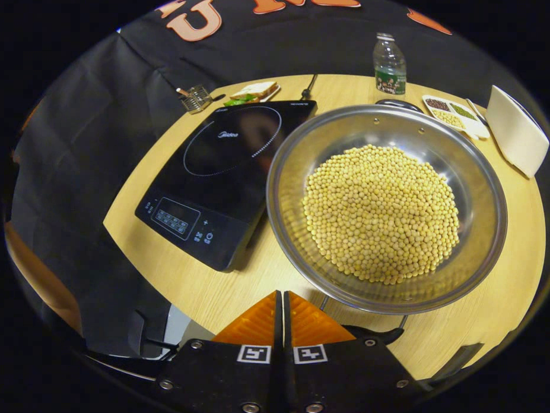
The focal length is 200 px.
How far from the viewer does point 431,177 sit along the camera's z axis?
188mm

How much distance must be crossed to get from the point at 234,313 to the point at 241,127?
1.085 feet

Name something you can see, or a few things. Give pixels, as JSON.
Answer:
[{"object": "desk", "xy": [196, 285]}, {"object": "induction cooktop", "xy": [220, 172]}]

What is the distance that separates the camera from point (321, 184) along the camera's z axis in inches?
9.00

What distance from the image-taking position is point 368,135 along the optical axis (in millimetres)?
226

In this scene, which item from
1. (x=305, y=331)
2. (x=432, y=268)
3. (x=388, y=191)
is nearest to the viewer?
(x=305, y=331)

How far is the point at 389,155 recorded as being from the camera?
22.0cm

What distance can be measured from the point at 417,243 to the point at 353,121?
0.181 meters

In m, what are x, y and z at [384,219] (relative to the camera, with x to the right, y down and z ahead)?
(0.118, 0.013, 0.187)

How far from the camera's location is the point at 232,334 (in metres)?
0.076

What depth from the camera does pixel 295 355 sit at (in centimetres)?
5.3

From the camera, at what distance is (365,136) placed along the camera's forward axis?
22.8 centimetres

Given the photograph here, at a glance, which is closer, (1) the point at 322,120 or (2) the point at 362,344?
(2) the point at 362,344

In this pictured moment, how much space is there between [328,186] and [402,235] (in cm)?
10.6

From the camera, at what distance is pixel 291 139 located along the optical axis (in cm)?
21.5

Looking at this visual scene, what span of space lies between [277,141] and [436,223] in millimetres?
241

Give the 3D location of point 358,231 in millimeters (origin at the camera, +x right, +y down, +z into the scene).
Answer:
(88, 28, 190)

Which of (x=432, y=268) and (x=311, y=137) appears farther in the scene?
(x=311, y=137)
